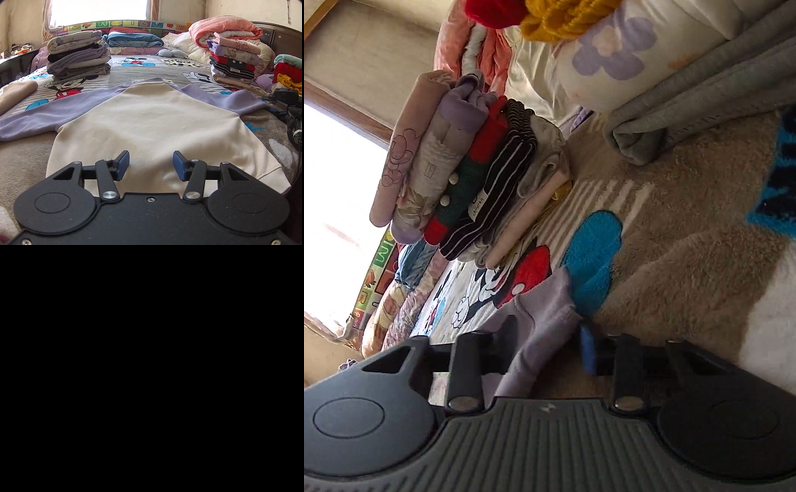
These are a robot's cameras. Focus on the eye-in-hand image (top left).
camera range to the sweatshirt at (151, 120) ... 249 millimetres
camera depth of the spot at (76, 120) ... 222 millimetres
nearest to cam (the spot at (45, 111)|the spot at (134, 59)) ... the spot at (45, 111)
closer to camera (the spot at (224, 66) vs the spot at (118, 22)) ... the spot at (224, 66)
the spot at (251, 160) observed depth ... 171 millimetres
